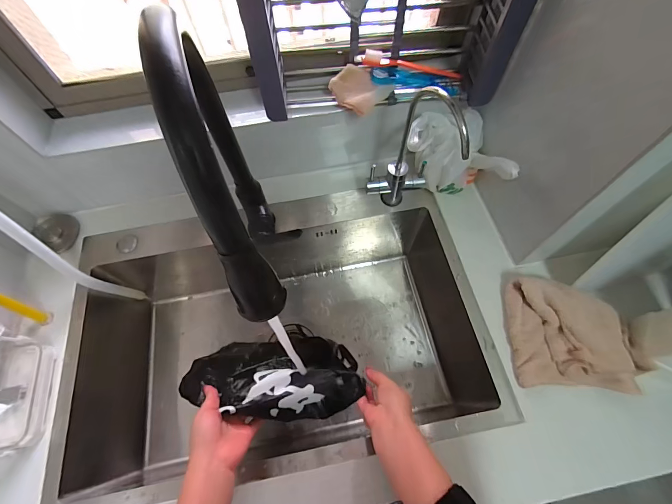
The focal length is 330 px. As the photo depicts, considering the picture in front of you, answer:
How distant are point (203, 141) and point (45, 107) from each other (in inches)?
17.97

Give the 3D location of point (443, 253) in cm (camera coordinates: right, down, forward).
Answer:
(18.8, 0.3, 58.1)

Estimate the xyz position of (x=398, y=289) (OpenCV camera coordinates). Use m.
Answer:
(0.140, 0.085, 0.745)

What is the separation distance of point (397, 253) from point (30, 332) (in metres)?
0.669

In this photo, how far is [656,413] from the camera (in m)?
0.525

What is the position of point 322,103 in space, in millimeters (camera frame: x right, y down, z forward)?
(-20, -231, 516)

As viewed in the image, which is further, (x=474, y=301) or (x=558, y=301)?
(x=474, y=301)

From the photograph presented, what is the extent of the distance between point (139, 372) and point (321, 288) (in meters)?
0.397

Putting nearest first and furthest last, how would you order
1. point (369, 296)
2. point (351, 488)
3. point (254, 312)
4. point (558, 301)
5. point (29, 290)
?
point (254, 312) → point (351, 488) → point (558, 301) → point (29, 290) → point (369, 296)

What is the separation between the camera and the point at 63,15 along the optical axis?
0.554 meters

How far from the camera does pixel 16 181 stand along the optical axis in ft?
1.657

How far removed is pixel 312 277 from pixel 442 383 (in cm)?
34.8

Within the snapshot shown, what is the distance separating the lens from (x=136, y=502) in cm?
48.4

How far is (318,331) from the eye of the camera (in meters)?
0.722

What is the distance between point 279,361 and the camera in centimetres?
48.8

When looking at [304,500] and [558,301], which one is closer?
[304,500]

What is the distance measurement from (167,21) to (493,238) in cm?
54.1

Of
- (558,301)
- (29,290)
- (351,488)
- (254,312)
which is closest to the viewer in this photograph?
(254,312)

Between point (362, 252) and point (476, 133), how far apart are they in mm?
326

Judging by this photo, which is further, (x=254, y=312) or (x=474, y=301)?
(x=474, y=301)

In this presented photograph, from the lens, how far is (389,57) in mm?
503

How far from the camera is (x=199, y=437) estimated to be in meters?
0.382

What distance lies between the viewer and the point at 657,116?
0.311 metres
